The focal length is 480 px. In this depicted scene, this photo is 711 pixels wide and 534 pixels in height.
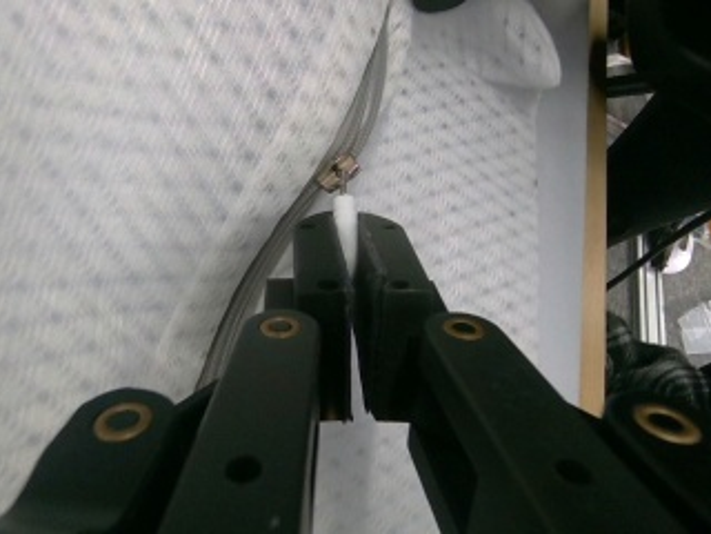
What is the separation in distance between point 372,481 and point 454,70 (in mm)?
152

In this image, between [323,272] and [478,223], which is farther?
[478,223]

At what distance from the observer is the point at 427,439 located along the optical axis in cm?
7.9

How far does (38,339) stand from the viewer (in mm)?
104

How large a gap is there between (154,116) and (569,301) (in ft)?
0.50

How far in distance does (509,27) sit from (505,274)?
0.10 m

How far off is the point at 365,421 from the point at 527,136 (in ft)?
0.43

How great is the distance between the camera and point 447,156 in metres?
0.17

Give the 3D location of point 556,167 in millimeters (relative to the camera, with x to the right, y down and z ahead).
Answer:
(80, -40, 201)

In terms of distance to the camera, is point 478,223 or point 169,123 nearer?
point 169,123

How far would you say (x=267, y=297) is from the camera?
9.3 centimetres

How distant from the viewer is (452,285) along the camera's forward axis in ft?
0.52

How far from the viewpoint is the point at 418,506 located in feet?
0.42

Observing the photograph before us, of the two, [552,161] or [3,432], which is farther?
[552,161]

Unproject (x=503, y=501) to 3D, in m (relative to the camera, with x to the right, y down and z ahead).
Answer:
(0.016, 0.025, 0.053)

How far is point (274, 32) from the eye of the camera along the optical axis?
0.14 meters

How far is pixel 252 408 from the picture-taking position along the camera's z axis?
58mm
